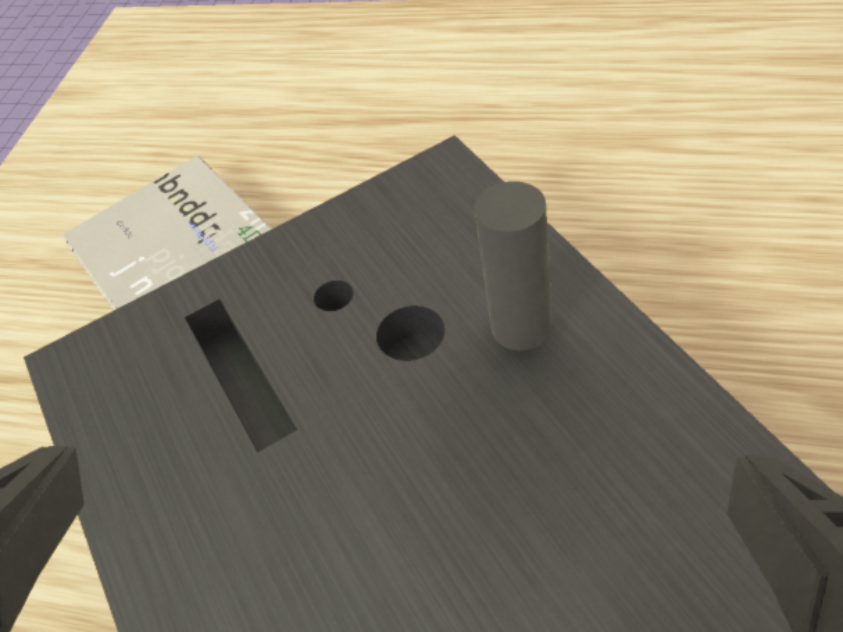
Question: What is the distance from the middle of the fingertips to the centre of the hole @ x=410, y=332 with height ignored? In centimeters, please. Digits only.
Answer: 8.7

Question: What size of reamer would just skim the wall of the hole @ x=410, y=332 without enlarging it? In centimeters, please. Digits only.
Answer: 2.0

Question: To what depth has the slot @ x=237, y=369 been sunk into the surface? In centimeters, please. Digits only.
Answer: 1.4

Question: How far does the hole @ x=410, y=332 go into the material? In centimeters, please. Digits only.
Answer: 1.4

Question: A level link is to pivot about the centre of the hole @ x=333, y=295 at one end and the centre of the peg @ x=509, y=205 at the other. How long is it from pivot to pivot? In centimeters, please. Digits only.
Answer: 5.7

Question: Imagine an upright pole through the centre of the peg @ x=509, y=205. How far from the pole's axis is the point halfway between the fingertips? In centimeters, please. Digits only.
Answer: 8.8

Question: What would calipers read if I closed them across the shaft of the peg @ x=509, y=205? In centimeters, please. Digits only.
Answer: 1.7

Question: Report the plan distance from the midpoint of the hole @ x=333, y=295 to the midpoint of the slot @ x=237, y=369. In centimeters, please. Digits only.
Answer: 3.6

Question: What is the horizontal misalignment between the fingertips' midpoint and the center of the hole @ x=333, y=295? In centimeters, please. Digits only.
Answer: 10.9

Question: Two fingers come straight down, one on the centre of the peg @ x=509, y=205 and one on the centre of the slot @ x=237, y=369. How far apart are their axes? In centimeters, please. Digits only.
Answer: 8.1

